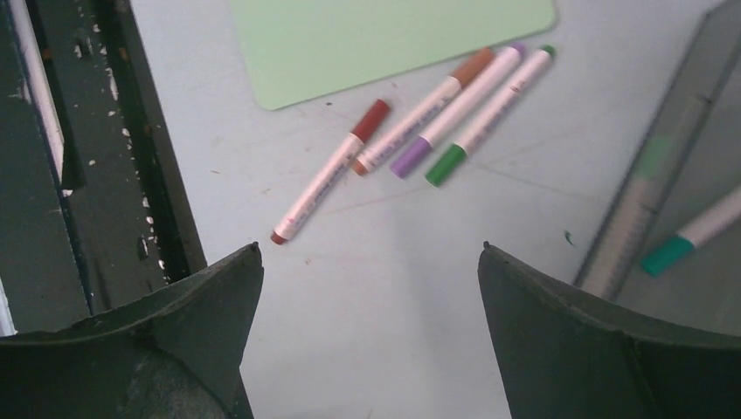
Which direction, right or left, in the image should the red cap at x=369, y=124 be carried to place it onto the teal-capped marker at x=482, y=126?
right

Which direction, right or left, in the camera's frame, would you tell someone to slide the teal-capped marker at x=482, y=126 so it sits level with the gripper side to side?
left

